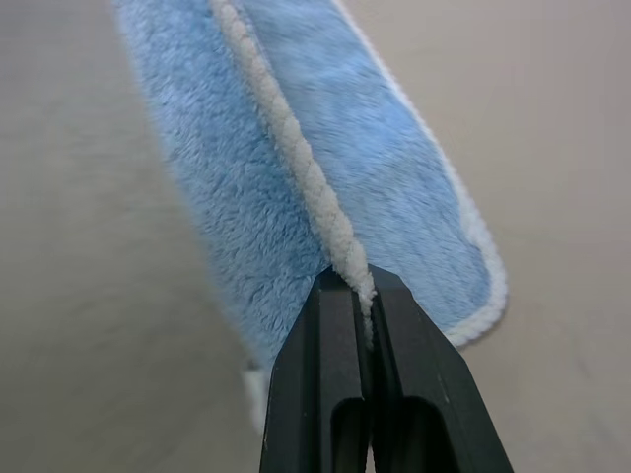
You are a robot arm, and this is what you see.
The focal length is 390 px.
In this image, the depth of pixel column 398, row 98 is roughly 6.7 inches.
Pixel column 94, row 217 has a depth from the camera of 5.9 inches.
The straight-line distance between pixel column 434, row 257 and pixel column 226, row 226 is 2.9 inches.
